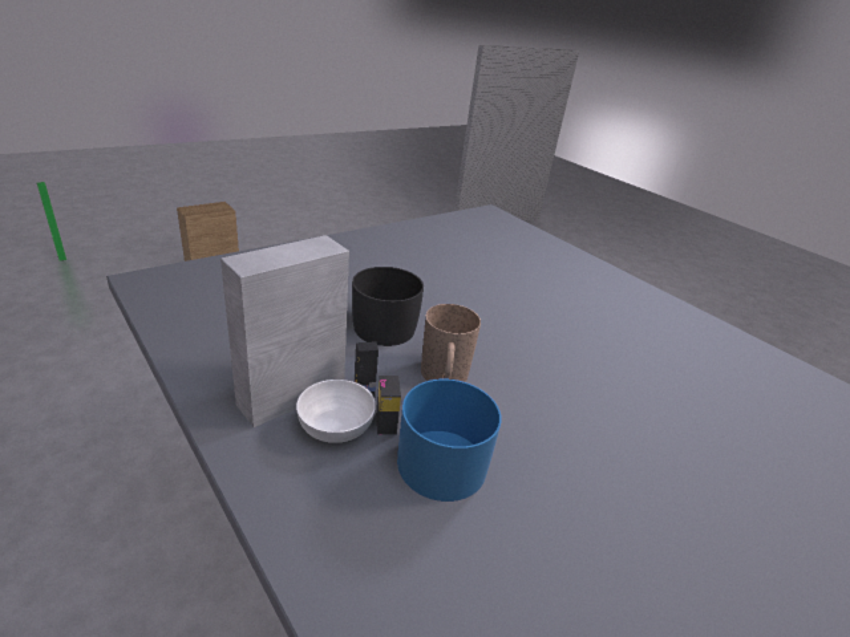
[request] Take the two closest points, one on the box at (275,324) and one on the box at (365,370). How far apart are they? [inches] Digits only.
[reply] 0.7
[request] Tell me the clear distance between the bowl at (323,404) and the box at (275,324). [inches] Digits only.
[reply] 0.3
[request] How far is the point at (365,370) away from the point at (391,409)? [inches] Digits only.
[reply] 2.8
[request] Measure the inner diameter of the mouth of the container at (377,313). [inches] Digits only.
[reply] 4.3
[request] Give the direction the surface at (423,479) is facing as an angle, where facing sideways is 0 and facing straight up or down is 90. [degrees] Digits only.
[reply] 1
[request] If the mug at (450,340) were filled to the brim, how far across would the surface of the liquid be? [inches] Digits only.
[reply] 3.0
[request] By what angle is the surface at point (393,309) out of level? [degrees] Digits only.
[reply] 89
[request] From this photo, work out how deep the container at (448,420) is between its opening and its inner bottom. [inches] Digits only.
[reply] 3.4
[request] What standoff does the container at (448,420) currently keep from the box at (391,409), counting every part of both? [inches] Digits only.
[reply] 0.6
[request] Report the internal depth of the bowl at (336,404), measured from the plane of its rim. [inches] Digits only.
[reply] 1.4
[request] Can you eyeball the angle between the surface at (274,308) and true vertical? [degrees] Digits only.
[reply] 0
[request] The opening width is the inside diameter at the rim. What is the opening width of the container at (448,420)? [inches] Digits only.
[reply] 4.3
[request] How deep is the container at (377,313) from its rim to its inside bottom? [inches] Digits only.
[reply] 3.3
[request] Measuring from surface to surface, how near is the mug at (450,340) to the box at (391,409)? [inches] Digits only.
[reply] 2.7
